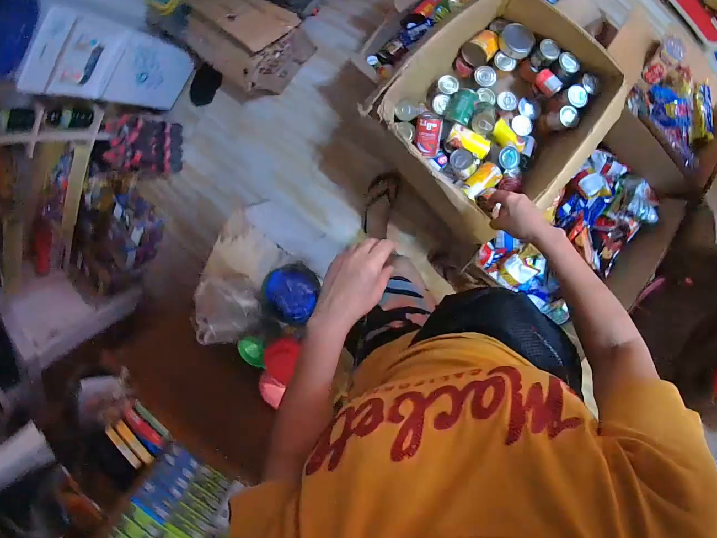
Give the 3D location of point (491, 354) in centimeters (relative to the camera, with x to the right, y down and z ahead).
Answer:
(13.6, 9.2, 32.8)

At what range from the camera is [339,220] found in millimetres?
1204

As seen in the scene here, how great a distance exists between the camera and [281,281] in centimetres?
95.4

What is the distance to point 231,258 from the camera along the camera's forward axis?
3.212 feet

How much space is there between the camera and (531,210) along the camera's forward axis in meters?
0.440

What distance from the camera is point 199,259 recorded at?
1388 mm

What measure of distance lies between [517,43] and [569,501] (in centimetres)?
84.2

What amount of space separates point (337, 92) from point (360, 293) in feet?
3.303

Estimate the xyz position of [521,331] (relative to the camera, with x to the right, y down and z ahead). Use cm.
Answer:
(18.1, 7.3, 34.5)

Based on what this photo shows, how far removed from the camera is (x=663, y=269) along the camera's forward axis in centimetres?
72.4

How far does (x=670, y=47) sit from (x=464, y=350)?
1.075 metres

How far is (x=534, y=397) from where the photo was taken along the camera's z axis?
0.740 feet

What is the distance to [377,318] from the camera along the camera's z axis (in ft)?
2.057

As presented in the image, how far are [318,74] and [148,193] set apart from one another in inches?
35.52

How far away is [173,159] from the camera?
1.265m

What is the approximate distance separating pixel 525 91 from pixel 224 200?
1157 millimetres

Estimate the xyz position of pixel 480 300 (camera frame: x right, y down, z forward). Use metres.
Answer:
(0.152, 0.041, 0.403)
